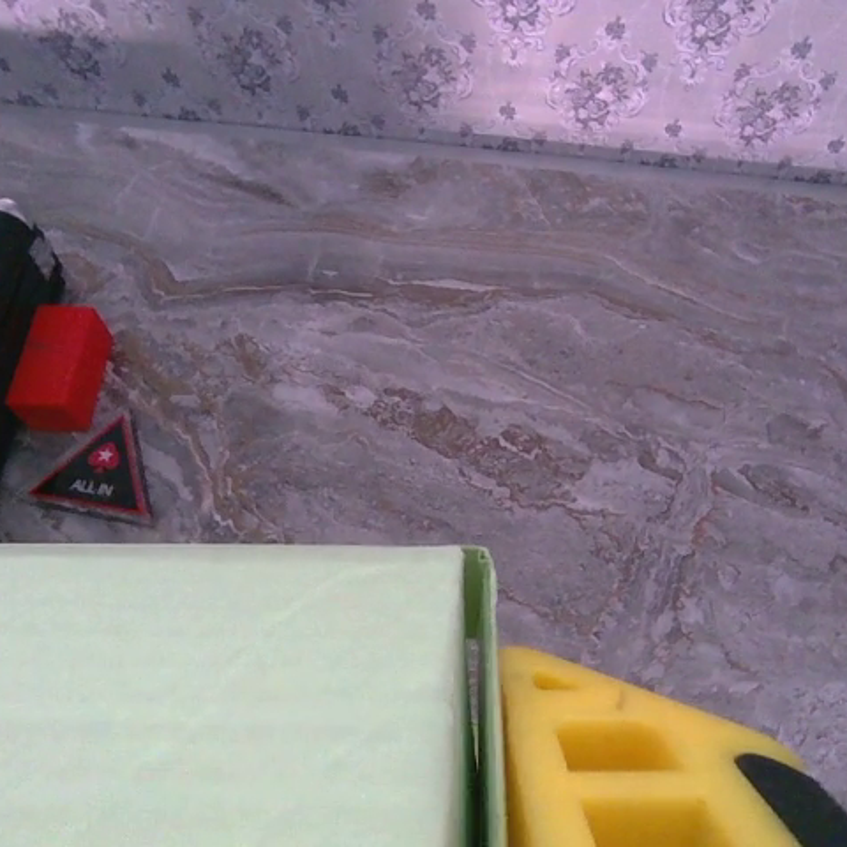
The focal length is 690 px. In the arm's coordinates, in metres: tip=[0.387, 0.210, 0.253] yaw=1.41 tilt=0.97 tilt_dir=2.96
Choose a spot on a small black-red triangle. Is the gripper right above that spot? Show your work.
Small black-red triangle: pixel (97, 477)
Going straight down, the gripper lands at: (442, 779)
Error right in the picture: about -0.172 m
Error up in the picture: about 0.134 m
Picture right, in the arm's axes = (cos(yaw), sin(yaw)) = (cos(1.41), sin(1.41)) = (0.160, 0.987)
Picture up, in the arm's axes = (-sin(yaw), cos(yaw)) = (-0.987, 0.160)
Move = error right * picture right + error up * picture up = -0.172 * (0.160, 0.987) + 0.134 * (-0.987, 0.160) = (-0.160, -0.148) m
Target = tip + move = (0.387, 0.210) + (-0.160, -0.148) = (0.227, 0.062) m
Distance to move = sqrt((-0.160)^2 + (-0.148)^2) = 0.218 m
Lined up (within 0.02 m)? 0.218 >= 0.02, so no
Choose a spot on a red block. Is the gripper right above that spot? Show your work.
Red block: pixel (55, 387)
Going straight down, the gripper lands at: (442, 779)
Error right in the picture: about -0.192 m
Error up in the picture: about 0.171 m
Picture right, in the arm's axes = (cos(yaw), sin(yaw)) = (cos(1.41), sin(1.41)) = (0.160, 0.987)
Picture up, in the arm's axes = (-sin(yaw), cos(yaw)) = (-0.987, 0.160)
Move = error right * picture right + error up * picture up = -0.192 * (0.160, 0.987) + 0.171 * (-0.987, 0.160) = (-0.199, -0.162) m
Target = tip + move = (0.387, 0.210) + (-0.199, -0.162) = (0.188, 0.048) m
Distance to move = sqrt((-0.199)^2 + (-0.162)^2) = 0.257 m
Lined up (within 0.02 m)? 0.257 >= 0.02, so no
